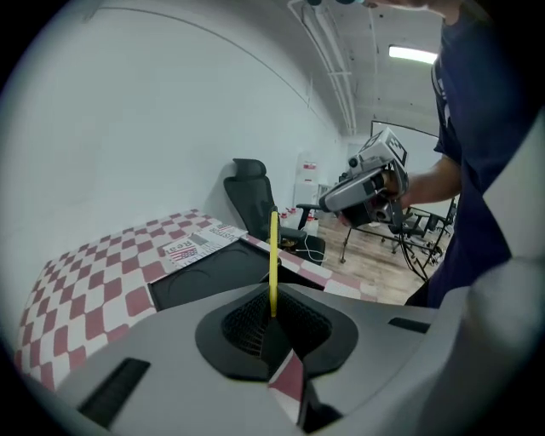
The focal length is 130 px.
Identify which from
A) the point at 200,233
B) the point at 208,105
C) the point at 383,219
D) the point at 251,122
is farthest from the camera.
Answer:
the point at 251,122

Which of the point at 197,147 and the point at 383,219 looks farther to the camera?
the point at 197,147

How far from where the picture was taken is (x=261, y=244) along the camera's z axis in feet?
1.500

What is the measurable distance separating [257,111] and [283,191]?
38.36 inches

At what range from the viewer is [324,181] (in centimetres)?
303.7

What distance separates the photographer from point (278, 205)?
1.655 meters

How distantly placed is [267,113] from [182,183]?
1047 mm

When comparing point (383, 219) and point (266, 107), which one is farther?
point (266, 107)

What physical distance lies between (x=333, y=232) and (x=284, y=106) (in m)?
2.111

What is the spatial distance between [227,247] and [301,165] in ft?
5.771

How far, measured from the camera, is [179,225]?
0.556m

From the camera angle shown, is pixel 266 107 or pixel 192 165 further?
pixel 266 107

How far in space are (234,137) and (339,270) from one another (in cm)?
171.0

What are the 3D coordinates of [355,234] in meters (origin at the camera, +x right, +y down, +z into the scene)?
(1.517, 0.305, 2.094)

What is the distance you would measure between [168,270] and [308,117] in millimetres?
2446

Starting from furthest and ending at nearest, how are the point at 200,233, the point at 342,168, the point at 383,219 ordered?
the point at 342,168 > the point at 200,233 > the point at 383,219

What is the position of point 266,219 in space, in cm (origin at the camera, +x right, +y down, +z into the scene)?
(-4.6, 1.2, 111.1)

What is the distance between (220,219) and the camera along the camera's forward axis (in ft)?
3.291

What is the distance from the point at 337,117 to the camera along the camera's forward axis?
118.01 inches

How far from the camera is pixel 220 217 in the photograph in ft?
3.281

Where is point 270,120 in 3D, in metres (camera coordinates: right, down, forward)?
(-0.019, -0.999, 1.129)

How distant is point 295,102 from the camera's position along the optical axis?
4.476 feet

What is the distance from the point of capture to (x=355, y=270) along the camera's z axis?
1310 millimetres
